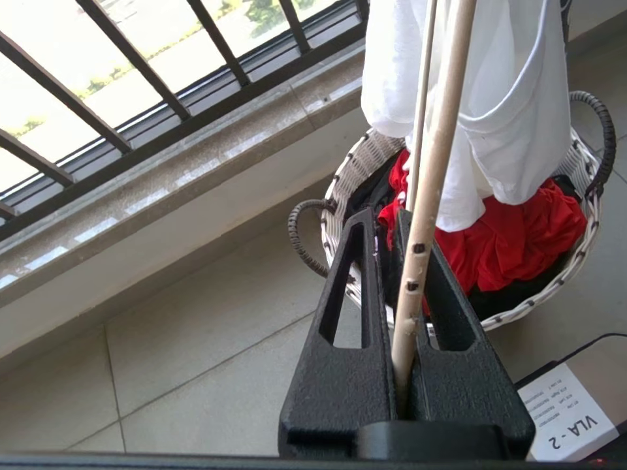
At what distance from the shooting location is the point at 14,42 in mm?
670

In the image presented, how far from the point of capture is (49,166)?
814mm

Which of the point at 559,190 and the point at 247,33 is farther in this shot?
the point at 247,33

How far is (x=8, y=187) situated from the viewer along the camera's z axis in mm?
873

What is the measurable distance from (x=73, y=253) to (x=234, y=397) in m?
0.434

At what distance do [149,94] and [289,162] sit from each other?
0.941 ft

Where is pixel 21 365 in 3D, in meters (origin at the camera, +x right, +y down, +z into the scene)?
(-0.730, 0.328, 1.116)

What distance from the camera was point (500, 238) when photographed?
0.511 meters

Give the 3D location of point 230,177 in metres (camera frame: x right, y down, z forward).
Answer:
(-0.162, -0.114, 0.855)

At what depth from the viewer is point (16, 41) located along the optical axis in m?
0.678

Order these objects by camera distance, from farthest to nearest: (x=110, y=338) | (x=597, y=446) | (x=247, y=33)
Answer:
(x=110, y=338) > (x=247, y=33) > (x=597, y=446)

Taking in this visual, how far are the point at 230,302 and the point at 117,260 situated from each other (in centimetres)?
26.1

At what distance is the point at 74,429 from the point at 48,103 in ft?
2.356

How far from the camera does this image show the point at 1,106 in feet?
2.461

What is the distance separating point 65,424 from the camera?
101.4cm

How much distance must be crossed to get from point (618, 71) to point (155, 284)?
1229 mm

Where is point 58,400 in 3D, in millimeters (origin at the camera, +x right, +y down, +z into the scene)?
(-605, 395, 1048)

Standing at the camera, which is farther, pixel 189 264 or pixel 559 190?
pixel 189 264

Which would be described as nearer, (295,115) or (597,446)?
(597,446)

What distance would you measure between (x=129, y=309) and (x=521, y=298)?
931mm

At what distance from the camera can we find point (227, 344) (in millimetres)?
976

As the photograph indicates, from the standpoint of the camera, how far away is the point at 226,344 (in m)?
0.977

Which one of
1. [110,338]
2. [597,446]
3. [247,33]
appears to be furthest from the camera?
[110,338]
